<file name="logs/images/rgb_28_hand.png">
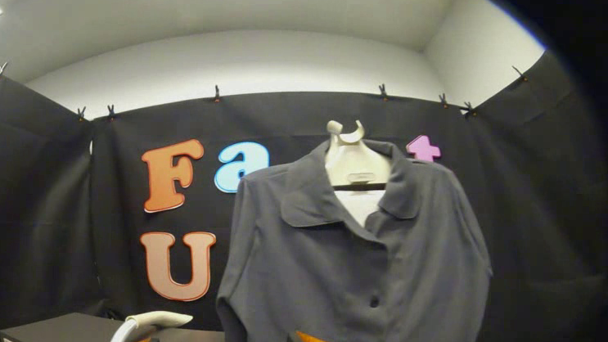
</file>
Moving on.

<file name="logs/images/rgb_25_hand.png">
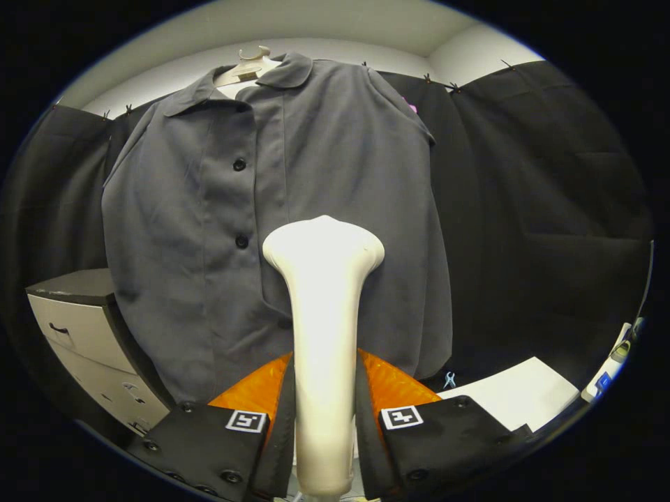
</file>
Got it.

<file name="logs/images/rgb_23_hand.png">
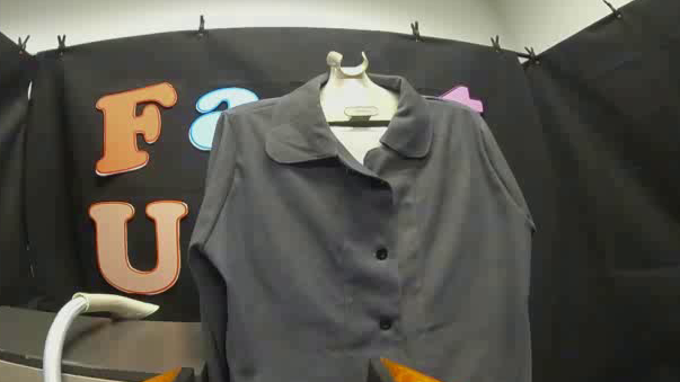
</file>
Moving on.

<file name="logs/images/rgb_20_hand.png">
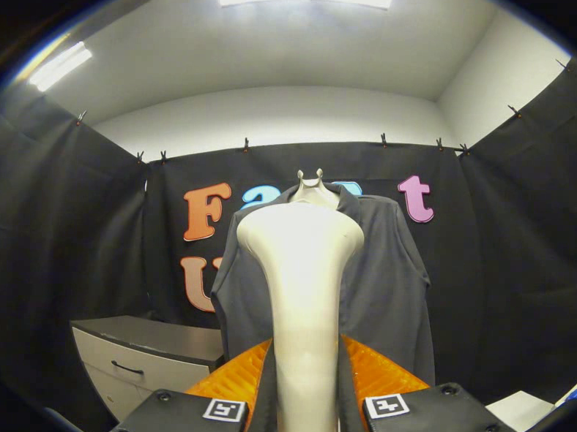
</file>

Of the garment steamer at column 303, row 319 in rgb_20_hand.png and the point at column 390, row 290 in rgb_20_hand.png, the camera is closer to the garment steamer at column 303, row 319 in rgb_20_hand.png.
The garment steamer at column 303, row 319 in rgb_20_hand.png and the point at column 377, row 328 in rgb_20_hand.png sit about 390 millimetres from each other.
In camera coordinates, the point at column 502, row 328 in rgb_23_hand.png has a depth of 423 millimetres.
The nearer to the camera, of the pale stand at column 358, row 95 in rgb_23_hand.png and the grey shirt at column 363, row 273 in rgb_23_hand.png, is the grey shirt.
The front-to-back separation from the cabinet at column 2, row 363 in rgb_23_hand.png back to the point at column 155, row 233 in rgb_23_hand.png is 730 millimetres.
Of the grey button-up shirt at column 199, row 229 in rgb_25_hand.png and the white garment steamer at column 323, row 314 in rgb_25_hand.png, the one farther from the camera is the grey button-up shirt.
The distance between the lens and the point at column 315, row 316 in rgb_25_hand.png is 122 millimetres.
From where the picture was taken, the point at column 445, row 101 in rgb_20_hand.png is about 2042 millimetres away.
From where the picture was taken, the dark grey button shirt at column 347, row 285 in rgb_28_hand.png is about 361 millimetres away.
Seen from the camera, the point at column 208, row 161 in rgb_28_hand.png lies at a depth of 1087 millimetres.
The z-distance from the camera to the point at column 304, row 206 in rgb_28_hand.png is 412 millimetres.
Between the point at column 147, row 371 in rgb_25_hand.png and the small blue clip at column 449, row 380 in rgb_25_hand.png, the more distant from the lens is the small blue clip at column 449, row 380 in rgb_25_hand.png.
